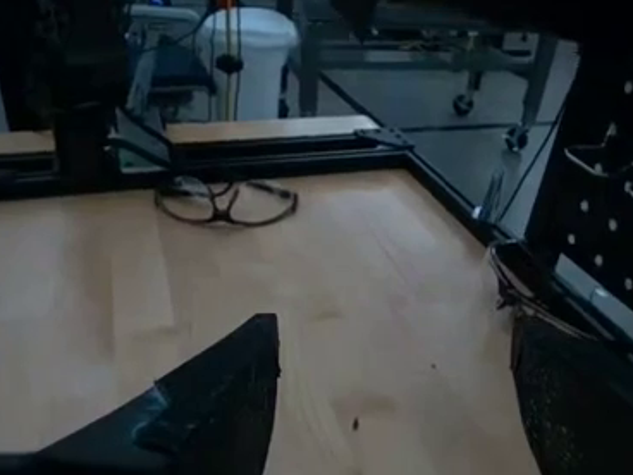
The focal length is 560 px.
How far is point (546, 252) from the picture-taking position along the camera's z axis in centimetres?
48.9

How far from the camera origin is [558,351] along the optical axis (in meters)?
0.084

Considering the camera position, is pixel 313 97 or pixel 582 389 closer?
pixel 582 389

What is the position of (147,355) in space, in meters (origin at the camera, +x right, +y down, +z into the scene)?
(-0.118, 0.082, 0.394)

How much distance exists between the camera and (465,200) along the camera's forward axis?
59.1 centimetres

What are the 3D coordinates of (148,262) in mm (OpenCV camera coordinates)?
(-144, 22, 490)

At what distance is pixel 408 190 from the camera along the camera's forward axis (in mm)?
647

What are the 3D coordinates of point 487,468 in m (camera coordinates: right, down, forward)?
(0.103, 0.139, 0.329)

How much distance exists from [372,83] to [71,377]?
3150 mm

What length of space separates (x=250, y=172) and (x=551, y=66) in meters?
2.627

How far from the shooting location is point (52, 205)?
56.2 cm

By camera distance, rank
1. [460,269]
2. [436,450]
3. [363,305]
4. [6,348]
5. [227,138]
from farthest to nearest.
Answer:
1. [227,138]
2. [460,269]
3. [363,305]
4. [6,348]
5. [436,450]

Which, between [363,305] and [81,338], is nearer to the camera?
[81,338]

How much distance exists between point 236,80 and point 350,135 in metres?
0.666

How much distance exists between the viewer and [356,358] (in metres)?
0.404

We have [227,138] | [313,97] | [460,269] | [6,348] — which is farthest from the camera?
[313,97]

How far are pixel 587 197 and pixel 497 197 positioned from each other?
145mm

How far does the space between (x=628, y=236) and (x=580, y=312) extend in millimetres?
72

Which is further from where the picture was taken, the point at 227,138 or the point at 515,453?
the point at 227,138

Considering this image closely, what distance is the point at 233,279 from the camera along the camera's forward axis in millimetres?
478

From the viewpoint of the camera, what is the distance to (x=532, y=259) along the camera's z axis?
49.0 cm

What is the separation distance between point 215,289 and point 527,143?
2857mm

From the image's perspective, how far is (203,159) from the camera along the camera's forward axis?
0.646 meters
